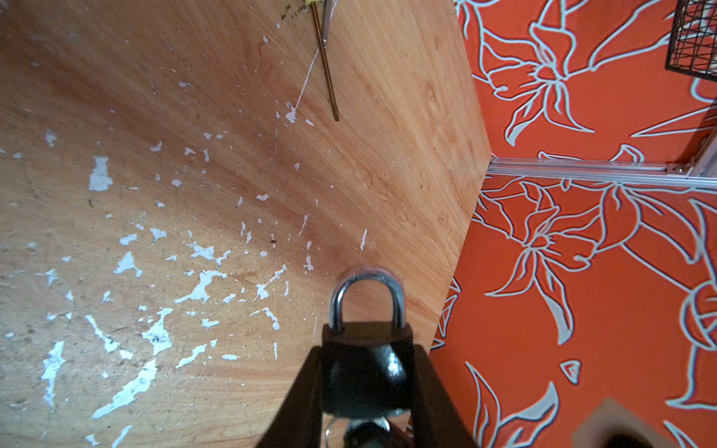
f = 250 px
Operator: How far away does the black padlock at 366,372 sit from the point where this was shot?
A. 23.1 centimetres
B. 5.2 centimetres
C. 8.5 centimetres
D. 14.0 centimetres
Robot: C
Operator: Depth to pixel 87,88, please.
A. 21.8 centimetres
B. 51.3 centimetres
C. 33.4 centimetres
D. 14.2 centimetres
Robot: D
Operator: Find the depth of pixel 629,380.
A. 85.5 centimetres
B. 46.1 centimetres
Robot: B
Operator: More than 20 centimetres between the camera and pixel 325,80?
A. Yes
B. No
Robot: A
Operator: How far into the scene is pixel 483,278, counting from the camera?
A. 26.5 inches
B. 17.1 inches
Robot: A
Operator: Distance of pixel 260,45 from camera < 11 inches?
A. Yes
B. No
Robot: A
